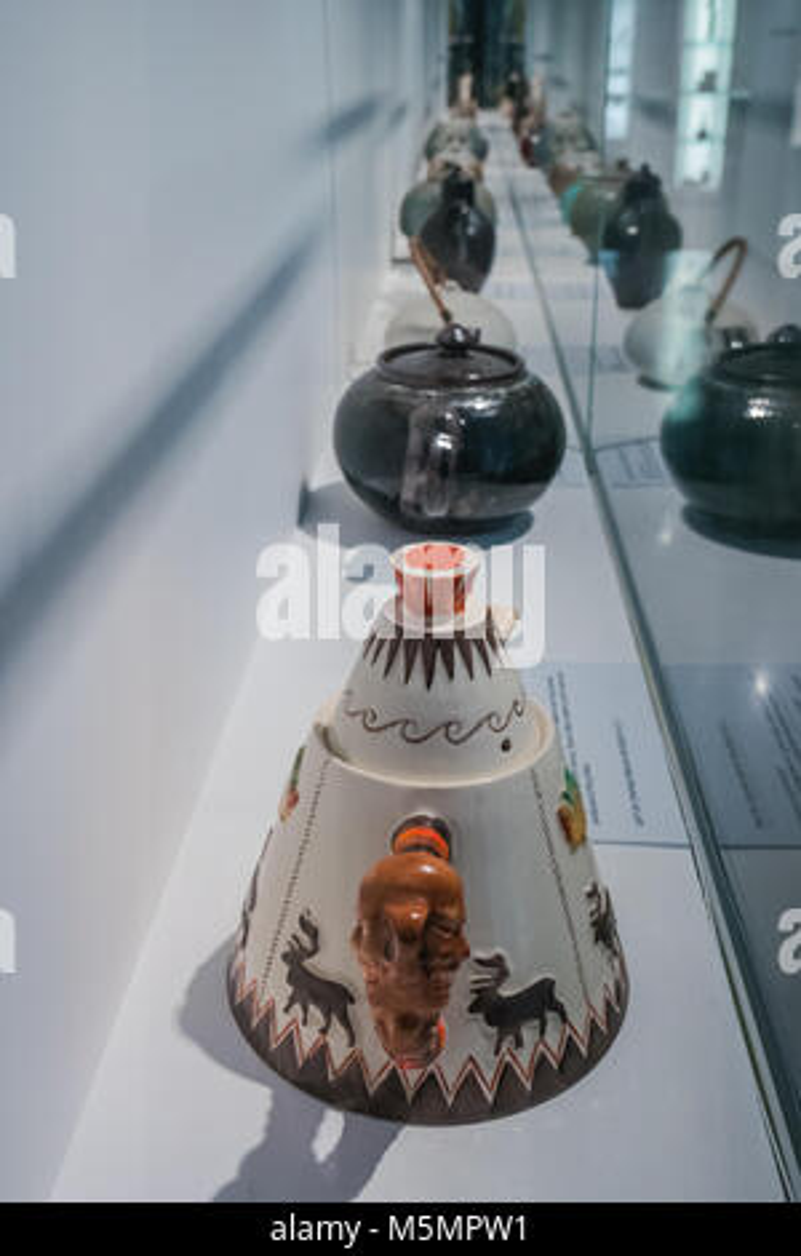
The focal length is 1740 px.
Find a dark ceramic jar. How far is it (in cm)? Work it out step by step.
Position in the image: (449, 436)
Edge pixels: (335, 434), (564, 436)
Apparent span = sqrt((564 - 335)^2 + (436 - 434)^2) = 229 px
Actual span ≈ 13.9 cm
Depth = focal length * actual span / apparent span = 1740 * 13.9 / 229 = 105.6 cm
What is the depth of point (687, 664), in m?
0.953
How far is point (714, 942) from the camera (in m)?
0.716
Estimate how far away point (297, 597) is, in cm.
101.6
